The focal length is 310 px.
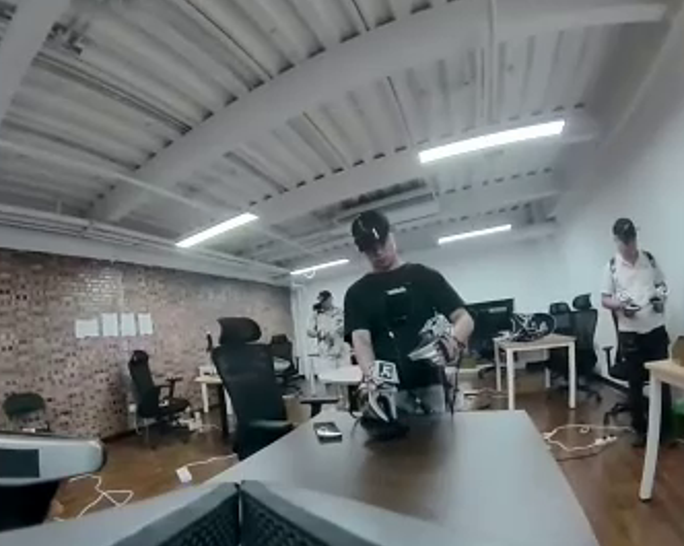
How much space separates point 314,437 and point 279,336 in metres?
4.930

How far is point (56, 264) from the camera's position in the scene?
2674 millimetres

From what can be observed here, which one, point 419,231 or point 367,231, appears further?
point 419,231

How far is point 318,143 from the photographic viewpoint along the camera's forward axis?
10.704 ft

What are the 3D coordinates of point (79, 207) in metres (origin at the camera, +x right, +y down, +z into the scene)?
(-3.154, -0.995, 2.995)

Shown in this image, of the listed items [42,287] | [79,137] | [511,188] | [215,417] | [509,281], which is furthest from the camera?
[509,281]

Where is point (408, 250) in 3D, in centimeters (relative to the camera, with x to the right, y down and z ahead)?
(125.6, -43.1, 615.7)

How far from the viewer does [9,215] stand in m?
2.082

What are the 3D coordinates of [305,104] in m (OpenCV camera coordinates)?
(-0.195, -1.196, 2.153)

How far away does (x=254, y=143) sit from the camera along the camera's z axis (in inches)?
117.36

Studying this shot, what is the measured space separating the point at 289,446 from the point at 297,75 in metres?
2.351

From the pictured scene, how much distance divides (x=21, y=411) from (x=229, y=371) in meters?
2.661

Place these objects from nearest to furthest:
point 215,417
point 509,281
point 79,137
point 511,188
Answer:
point 79,137
point 215,417
point 511,188
point 509,281

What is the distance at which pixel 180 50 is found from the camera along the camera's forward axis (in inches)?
68.22

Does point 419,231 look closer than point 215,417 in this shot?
No

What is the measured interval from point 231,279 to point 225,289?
29.7cm

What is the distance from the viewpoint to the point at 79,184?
259.3cm

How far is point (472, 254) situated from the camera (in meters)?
5.877

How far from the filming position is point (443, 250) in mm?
5978

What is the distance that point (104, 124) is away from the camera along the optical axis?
205.1 cm

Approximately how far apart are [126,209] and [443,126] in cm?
348.2

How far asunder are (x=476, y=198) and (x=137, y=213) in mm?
4936

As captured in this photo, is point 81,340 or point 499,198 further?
point 499,198
